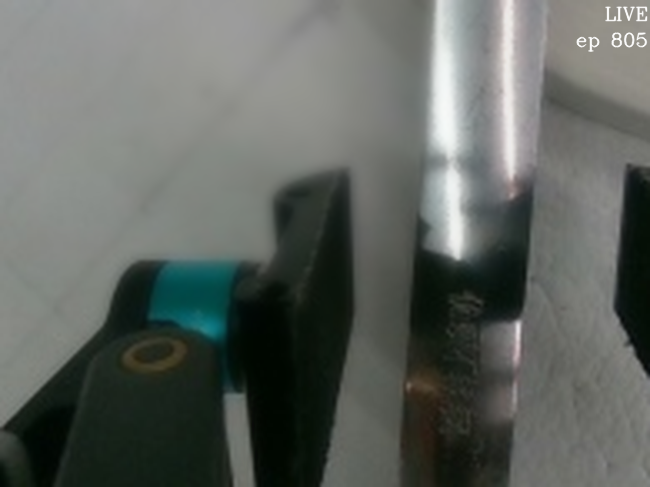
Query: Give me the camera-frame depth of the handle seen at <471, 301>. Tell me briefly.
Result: Close to 8.8cm.
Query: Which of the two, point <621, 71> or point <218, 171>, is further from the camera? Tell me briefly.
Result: The farther one is point <218, 171>.
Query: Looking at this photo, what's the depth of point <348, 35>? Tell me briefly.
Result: Approximately 12.8cm.
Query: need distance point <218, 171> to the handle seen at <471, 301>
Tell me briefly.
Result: Somewhere around 6.1cm.
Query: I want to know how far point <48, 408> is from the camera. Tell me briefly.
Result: The camera is 7.5cm from point <48, 408>.
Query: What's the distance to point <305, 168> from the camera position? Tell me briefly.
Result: 12.9cm, roughly.
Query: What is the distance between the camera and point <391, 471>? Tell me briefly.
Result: Estimated at 12.7cm.
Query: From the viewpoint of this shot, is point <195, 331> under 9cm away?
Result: Yes.
